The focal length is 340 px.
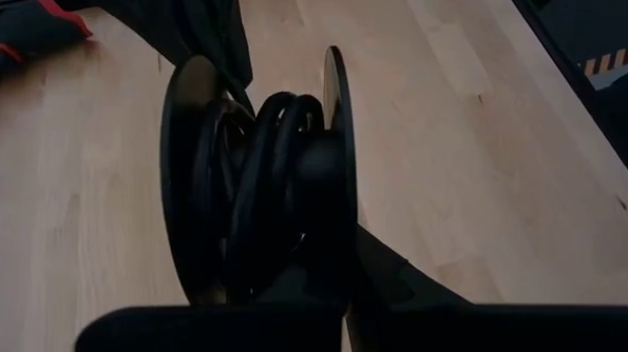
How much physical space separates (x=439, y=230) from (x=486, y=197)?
5.5cm

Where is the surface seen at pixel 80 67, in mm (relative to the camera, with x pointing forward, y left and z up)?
(387, 271, 126)

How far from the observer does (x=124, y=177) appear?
0.332 m

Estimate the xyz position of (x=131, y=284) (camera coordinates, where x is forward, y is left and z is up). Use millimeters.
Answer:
(291, 158, -94)

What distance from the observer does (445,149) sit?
33.3 cm

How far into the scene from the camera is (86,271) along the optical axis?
29.7 cm

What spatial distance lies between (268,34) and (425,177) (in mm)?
243

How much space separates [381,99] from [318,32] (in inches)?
4.59

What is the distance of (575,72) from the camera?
14.22 inches

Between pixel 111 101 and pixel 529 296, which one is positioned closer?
pixel 529 296

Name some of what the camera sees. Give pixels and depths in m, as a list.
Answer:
- black two-disc reel (269, 182): 0.092 m

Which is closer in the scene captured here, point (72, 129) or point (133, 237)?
point (133, 237)

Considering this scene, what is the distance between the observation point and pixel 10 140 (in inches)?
13.86

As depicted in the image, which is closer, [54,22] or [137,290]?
[137,290]

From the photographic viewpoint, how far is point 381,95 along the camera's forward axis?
0.360 meters

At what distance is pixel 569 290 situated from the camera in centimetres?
28.1

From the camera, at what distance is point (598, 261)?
28.9 centimetres

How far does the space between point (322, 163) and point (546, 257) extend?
287 mm
